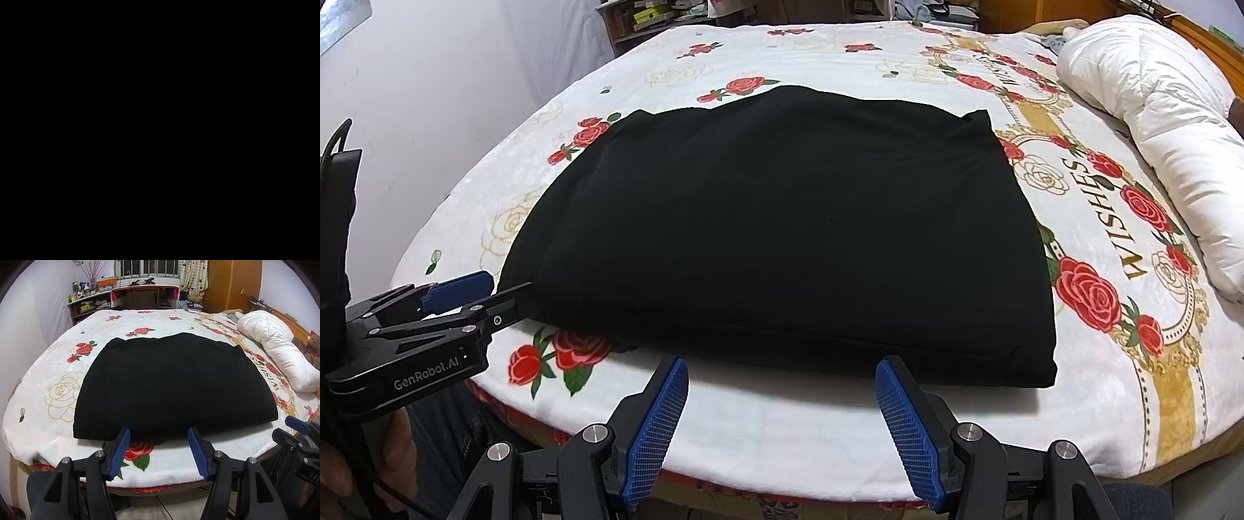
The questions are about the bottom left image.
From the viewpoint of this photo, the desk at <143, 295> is 149.4 centimeters away.
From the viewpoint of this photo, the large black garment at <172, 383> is 23.2 centimeters away.
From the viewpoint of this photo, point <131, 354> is 30.9 centimeters away.
